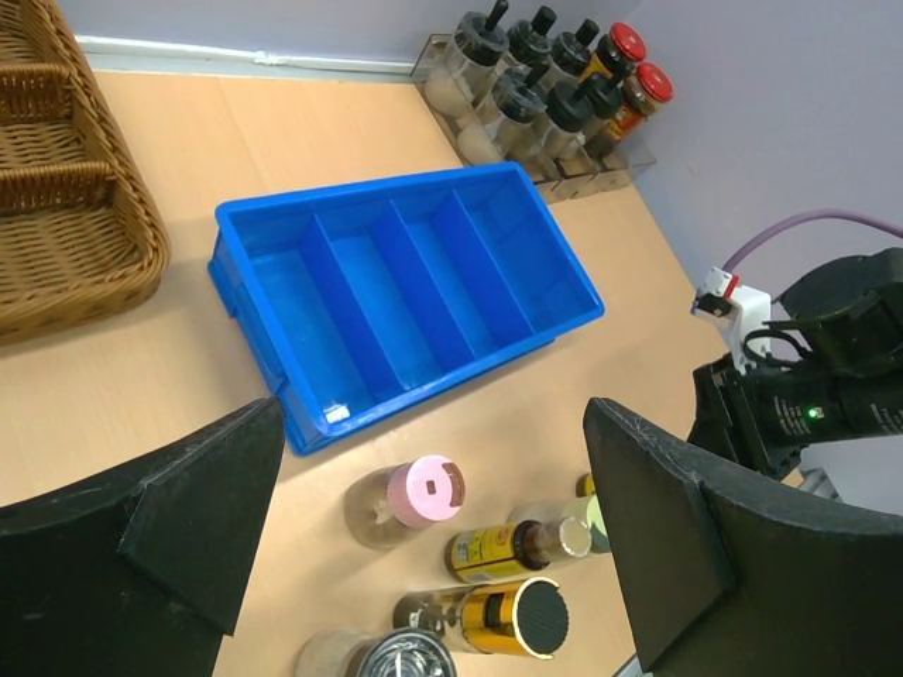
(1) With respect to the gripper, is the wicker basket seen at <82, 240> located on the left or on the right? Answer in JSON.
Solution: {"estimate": "left"}
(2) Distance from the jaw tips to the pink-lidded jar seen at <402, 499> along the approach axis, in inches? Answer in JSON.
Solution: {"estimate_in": 2.9}
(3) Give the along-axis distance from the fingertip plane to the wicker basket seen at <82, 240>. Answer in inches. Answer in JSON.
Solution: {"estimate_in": 10.0}
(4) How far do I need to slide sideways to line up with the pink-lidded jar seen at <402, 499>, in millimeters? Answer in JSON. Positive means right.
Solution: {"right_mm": -30}
